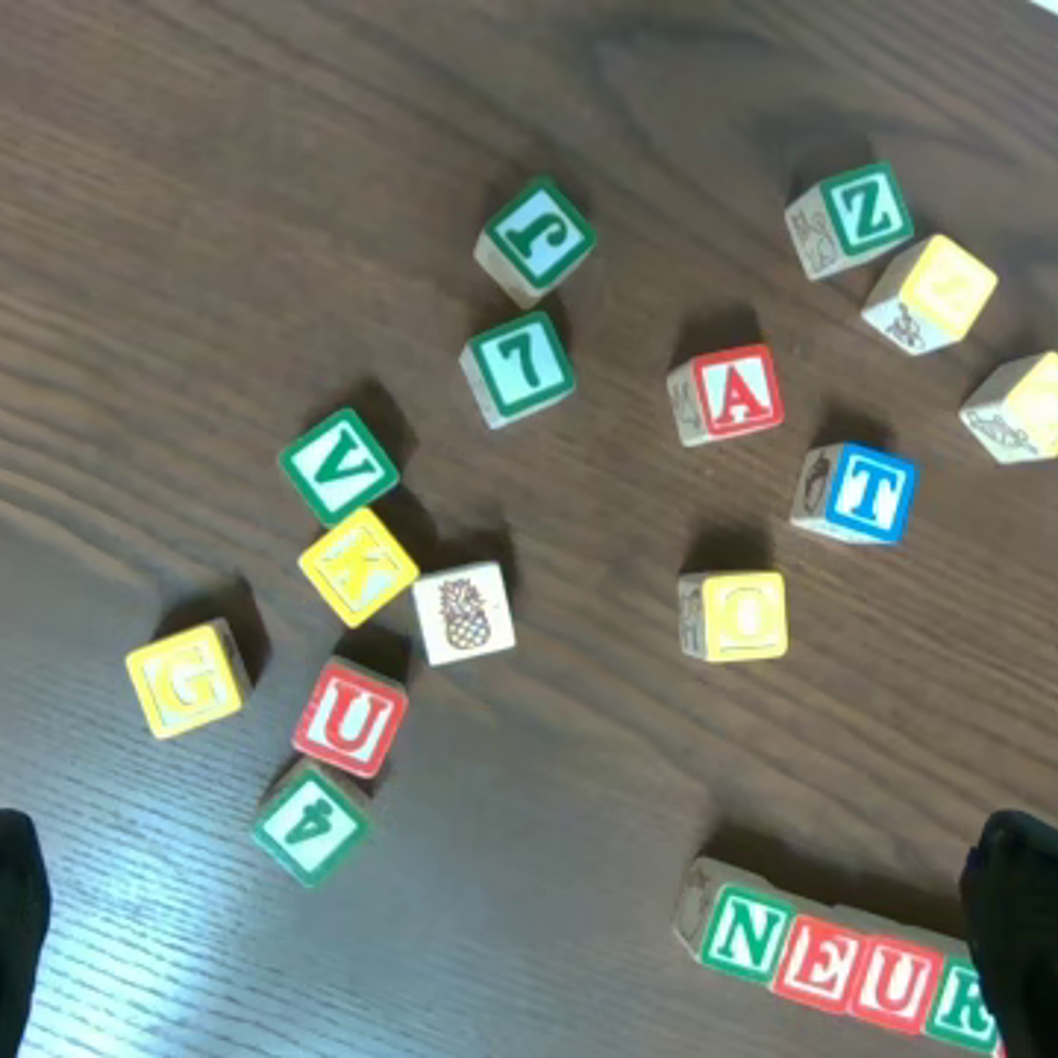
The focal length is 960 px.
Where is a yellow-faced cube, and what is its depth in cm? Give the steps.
Pixel: (357, 562)
Opposite edges: (329, 531), (386, 602)
Size in the image = √((386 − 329)² + (602 − 531)²) = 91 px
True size ≈ 3.0 cm
Distance = focal length × true size / size in the image = 960 × 3.0 / 91 = 31.6 cm
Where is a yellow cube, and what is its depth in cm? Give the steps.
Pixel: (186, 665)
Opposite edges: (138, 698), (240, 661)
Size in the image = √((240 − 138)² + (698 − 661)²) = 109 px
True size ≈ 3.5 cm
Distance = focal length × true size / size in the image = 960 × 3.5 / 109 = 30.8 cm
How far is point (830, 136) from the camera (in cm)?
37.8
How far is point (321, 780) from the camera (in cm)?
31.8
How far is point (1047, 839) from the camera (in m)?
0.085
